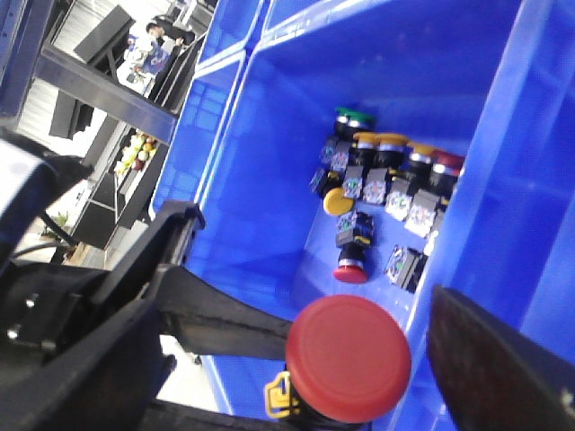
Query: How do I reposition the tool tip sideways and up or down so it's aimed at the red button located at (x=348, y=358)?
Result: right by 0.015m, then down by 0.015m
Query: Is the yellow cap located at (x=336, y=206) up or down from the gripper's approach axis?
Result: down
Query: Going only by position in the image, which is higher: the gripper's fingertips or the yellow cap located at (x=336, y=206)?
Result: the yellow cap located at (x=336, y=206)
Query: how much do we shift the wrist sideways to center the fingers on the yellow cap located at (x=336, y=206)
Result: right by 0.056m
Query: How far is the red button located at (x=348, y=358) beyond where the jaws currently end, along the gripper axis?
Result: 0.007m
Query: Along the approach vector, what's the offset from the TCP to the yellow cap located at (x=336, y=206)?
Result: 0.397m
